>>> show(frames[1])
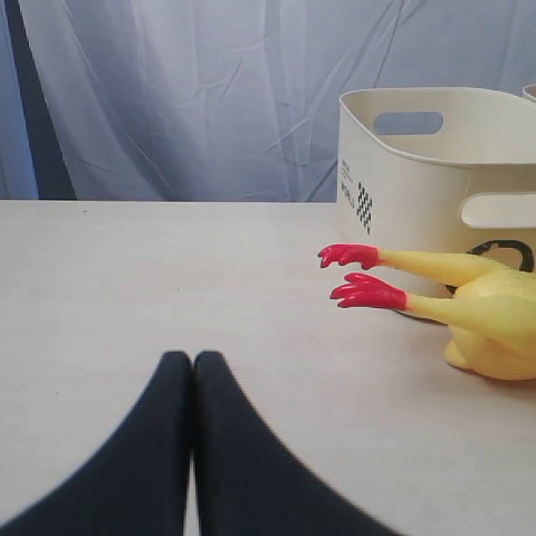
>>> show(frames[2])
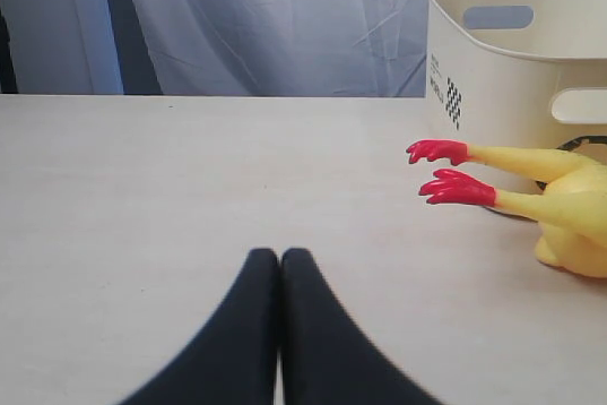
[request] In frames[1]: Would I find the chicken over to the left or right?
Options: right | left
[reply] right
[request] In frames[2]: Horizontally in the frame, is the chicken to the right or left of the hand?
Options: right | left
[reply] right
